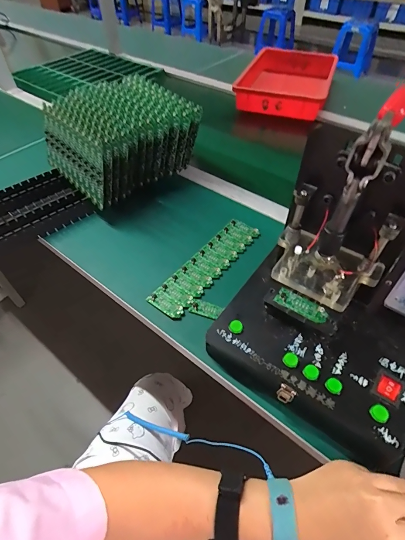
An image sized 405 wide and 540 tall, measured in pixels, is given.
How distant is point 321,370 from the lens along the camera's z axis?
0.329m

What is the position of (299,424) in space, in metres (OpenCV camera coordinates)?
(0.109, 0.174, 0.344)

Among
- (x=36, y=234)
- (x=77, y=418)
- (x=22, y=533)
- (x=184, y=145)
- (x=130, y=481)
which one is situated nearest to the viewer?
(x=22, y=533)

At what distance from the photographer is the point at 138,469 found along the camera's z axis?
0.307m

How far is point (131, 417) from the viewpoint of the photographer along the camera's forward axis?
1.774ft

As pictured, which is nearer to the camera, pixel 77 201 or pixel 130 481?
pixel 130 481

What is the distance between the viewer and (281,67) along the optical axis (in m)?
0.995

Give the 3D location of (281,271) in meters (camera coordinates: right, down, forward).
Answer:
(0.085, 0.002, 0.328)

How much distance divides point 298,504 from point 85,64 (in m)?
1.272

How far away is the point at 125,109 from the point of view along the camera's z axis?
54.0cm

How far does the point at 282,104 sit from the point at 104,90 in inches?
17.38

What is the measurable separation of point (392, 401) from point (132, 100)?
0.613 meters

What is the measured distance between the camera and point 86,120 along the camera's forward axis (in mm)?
516

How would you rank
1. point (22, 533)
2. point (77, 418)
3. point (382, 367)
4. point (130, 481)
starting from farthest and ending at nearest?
point (77, 418)
point (382, 367)
point (130, 481)
point (22, 533)

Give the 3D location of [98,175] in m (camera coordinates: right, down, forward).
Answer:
(-0.169, -0.154, 0.496)

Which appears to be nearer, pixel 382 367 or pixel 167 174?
pixel 382 367

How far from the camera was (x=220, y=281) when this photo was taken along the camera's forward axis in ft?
1.549

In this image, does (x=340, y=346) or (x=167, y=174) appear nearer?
(x=340, y=346)

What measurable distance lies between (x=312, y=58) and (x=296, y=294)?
1018 mm

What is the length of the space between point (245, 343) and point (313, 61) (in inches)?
42.79

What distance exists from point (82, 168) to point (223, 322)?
1.227 feet

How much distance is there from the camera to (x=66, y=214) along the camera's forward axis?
1.757 feet

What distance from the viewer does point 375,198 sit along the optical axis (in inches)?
11.79
